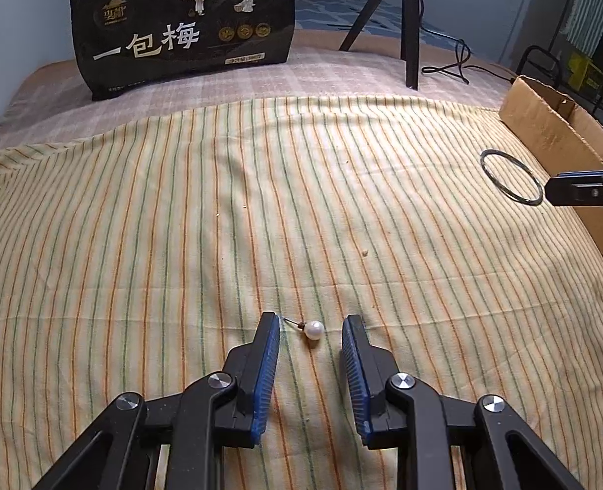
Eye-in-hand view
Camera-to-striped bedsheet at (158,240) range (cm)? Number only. 14.8
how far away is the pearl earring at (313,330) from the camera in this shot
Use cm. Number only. 12.8
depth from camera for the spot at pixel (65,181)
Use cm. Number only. 16.5
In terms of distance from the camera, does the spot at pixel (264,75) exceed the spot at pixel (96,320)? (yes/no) yes
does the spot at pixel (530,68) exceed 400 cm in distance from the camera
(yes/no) no
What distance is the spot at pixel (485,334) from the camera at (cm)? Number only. 13.4
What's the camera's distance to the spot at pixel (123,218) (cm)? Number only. 15.3
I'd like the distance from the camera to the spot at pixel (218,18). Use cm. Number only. 24.2
